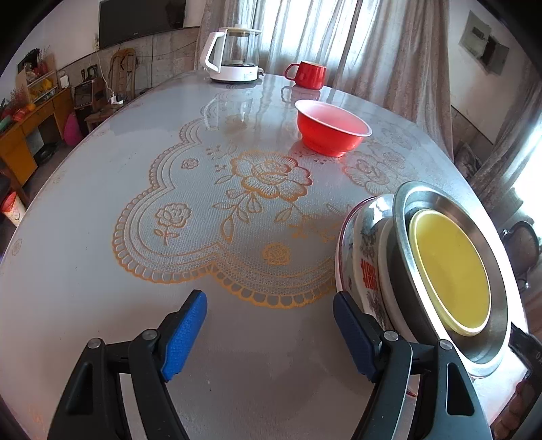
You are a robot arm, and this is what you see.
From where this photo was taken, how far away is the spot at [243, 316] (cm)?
13.0 cm.
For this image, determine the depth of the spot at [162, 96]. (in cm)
34.3 cm.
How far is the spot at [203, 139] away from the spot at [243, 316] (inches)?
8.9 in.
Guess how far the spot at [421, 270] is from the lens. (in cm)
9.2 cm.
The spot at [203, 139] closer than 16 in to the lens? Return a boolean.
True
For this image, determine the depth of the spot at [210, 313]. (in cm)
12.7 cm.
